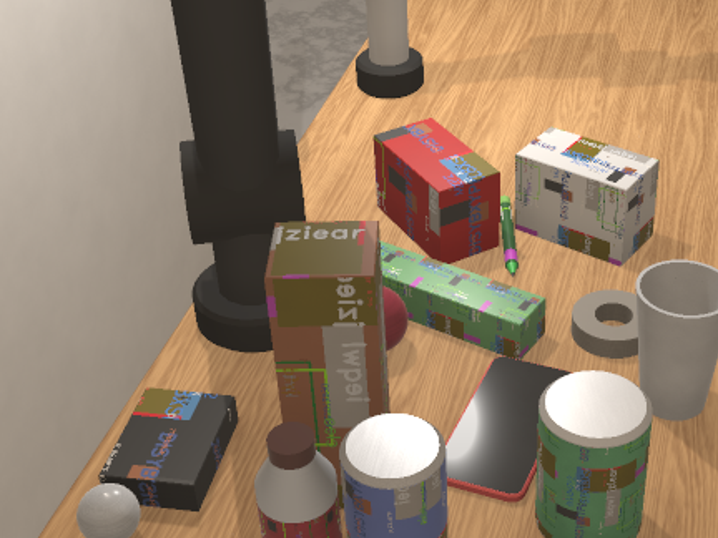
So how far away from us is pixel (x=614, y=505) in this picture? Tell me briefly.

Roughly 31.9 inches from the viewpoint.

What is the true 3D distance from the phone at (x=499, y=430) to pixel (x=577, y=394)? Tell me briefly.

~5.3 inches

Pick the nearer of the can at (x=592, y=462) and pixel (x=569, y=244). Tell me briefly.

The can at (x=592, y=462), by the look of it.

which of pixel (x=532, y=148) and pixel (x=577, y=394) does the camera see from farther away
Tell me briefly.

I'd go with pixel (x=532, y=148).

